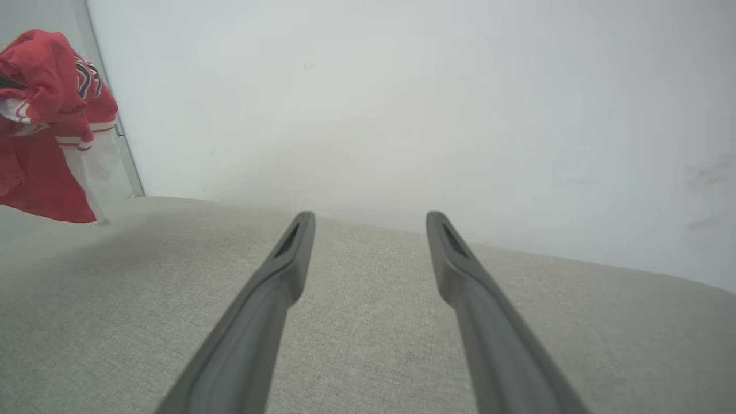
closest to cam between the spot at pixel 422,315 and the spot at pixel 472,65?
spot at pixel 422,315
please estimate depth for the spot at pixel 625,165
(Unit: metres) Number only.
0.473
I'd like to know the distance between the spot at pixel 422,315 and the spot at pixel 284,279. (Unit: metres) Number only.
0.231
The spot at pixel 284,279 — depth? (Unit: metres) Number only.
0.081
